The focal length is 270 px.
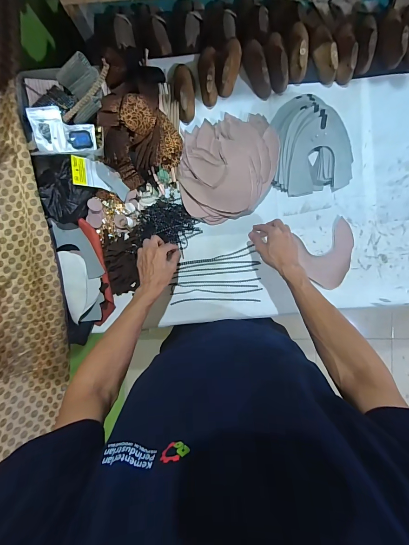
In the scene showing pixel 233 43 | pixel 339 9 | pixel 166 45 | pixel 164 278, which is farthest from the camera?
pixel 339 9

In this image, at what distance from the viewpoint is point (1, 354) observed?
61.9 centimetres

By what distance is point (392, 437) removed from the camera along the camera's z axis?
0.878 feet

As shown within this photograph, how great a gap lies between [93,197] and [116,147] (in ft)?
0.426

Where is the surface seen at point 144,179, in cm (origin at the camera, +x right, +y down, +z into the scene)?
(-14.9, -23.3, 66.5)

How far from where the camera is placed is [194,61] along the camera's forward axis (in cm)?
68.1

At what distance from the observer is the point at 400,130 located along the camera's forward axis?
0.674 meters

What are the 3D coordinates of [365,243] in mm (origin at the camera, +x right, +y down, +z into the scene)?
(411, -76, 682)

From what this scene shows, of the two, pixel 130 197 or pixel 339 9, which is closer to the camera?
pixel 130 197

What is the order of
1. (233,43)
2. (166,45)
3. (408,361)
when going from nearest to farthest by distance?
(233,43) → (166,45) → (408,361)

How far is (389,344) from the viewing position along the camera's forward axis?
1.496 metres

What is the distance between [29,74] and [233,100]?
1.619 feet

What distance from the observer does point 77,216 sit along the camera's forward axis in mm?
651

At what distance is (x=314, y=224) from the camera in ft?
2.255

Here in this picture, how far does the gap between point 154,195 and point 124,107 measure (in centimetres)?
20.6

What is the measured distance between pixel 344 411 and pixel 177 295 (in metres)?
0.459

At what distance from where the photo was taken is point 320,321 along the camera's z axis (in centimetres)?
44.9

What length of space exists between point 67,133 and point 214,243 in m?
0.448

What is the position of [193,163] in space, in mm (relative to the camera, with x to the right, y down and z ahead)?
(-28, -271, 660)

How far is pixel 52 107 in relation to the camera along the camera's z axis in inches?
25.00

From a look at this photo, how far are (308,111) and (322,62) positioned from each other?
15.5 cm

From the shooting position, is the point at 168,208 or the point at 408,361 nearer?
the point at 168,208

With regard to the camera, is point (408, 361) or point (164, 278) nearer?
point (164, 278)
